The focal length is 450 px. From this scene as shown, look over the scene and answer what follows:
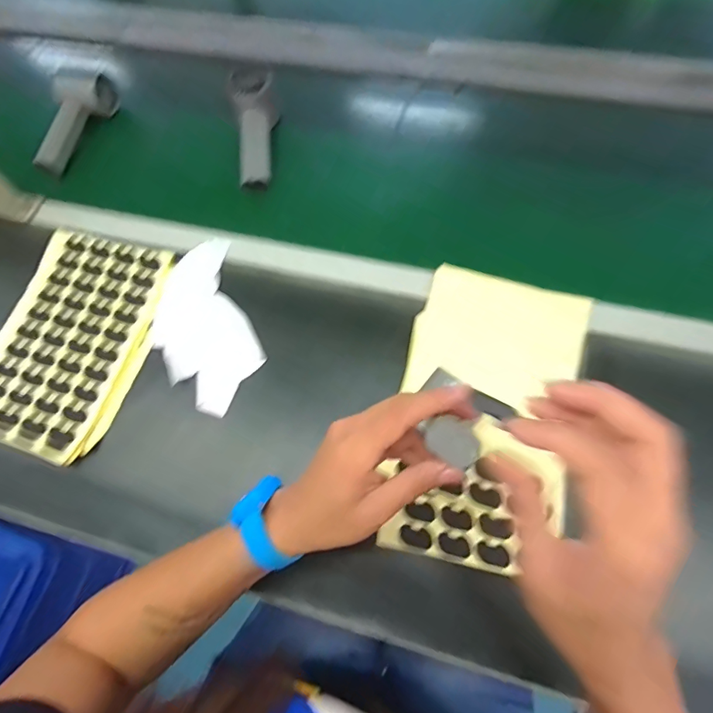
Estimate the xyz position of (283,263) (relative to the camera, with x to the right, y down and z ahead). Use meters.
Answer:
(-0.082, -0.104, 0.491)

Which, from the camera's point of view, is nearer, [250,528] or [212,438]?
[250,528]

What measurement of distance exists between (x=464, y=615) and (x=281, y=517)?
21.1 centimetres

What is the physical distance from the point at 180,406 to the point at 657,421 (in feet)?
1.290

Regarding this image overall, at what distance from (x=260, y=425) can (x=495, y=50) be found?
0.592 meters

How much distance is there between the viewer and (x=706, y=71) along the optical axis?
0.588 m

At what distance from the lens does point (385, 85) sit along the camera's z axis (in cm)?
60.9

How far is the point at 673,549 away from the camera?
0.192 metres

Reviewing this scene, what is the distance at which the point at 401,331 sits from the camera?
459 mm

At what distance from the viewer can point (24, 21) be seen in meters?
0.841

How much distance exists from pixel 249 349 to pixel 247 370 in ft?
0.072

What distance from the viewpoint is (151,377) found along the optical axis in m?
0.450

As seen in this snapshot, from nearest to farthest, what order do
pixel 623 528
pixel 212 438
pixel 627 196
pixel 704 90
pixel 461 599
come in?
pixel 623 528 → pixel 461 599 → pixel 212 438 → pixel 704 90 → pixel 627 196

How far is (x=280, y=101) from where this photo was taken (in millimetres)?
561

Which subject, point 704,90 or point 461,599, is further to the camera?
point 704,90

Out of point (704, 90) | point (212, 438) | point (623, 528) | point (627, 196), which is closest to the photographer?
point (623, 528)

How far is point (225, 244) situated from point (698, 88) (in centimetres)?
66.7

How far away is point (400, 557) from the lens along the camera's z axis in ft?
1.401

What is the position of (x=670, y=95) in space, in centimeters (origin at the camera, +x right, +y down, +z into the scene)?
(43.8, -36.6, 61.7)

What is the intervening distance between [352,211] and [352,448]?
0.548 meters

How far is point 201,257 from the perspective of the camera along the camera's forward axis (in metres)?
0.489

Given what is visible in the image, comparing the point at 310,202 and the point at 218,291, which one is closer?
the point at 218,291

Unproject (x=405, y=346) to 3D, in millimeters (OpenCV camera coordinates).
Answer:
(49, -10, 457)
